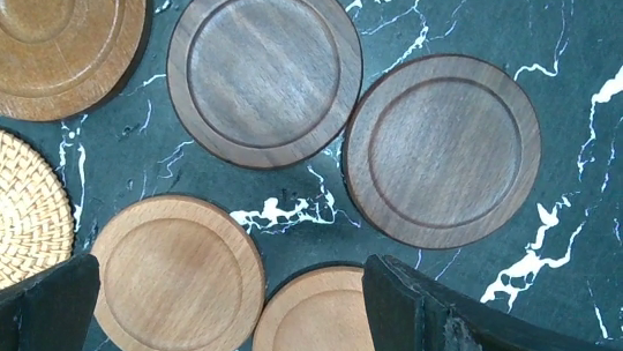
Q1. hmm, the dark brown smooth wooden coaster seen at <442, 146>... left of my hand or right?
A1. right

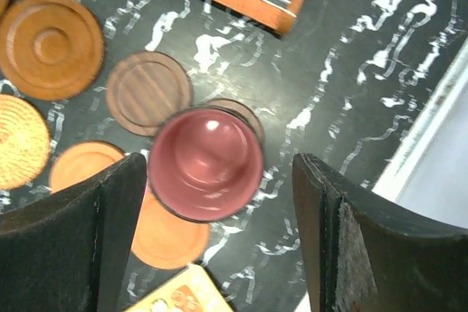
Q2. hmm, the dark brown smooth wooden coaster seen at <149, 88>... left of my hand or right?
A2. left

